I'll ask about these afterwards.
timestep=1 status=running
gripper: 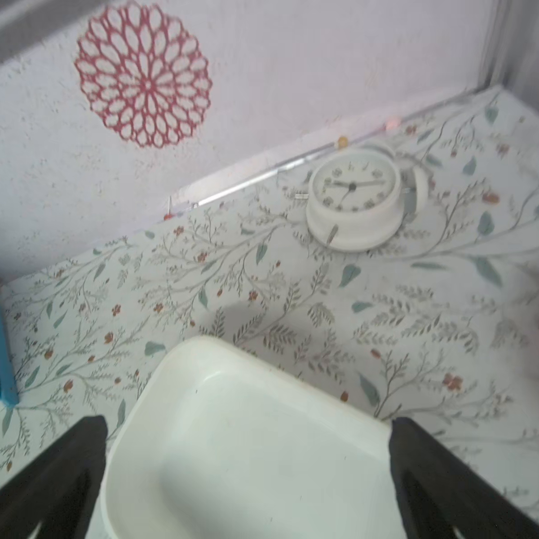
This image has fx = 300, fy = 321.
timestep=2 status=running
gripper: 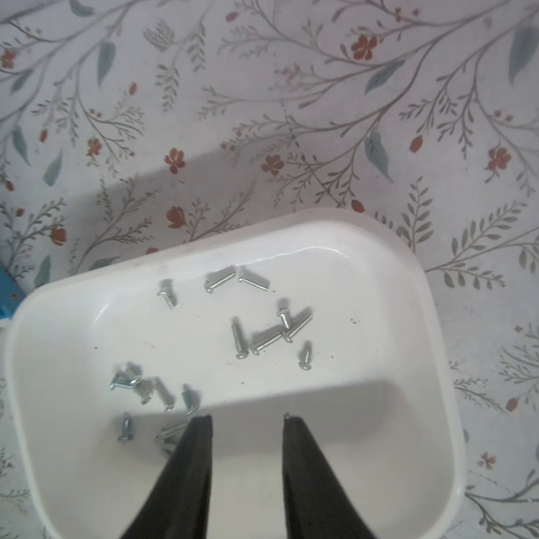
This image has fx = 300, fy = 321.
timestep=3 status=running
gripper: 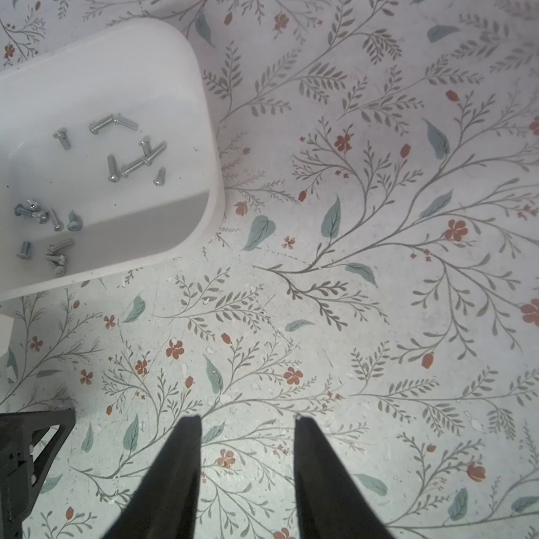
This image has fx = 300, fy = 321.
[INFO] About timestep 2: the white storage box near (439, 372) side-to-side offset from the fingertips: 88 millimeters right
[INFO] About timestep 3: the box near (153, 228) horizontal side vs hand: left
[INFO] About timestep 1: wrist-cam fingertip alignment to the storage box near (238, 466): 8 millimeters left / 203 millimeters down
